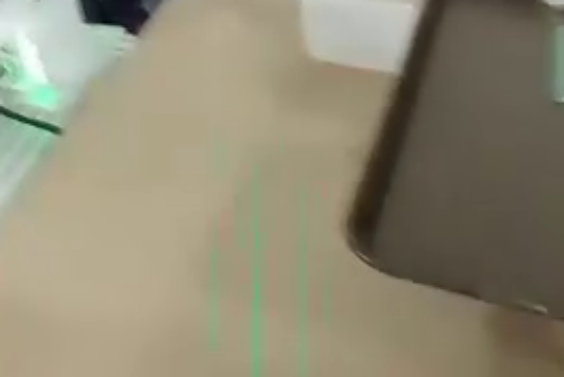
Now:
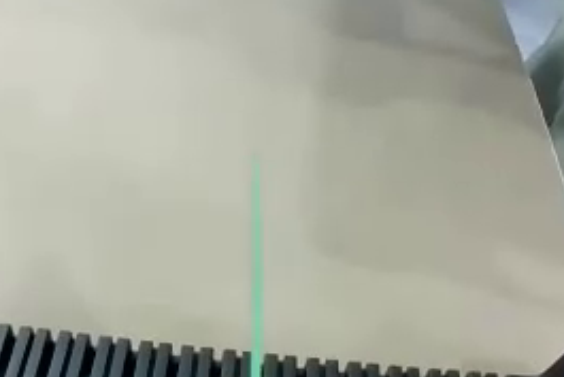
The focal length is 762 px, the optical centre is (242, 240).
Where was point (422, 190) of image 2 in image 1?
out of view
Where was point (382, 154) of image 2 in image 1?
out of view
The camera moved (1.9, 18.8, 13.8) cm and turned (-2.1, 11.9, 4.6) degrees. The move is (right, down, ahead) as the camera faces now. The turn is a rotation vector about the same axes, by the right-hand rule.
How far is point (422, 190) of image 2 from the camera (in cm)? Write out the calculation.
Match in image 1: out of view, so can't triangulate
Depth by eye ≈ 38.4 cm
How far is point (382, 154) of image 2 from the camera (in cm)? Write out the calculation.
Match in image 1: out of view, so can't triangulate
Depth by eye ≈ 40.1 cm
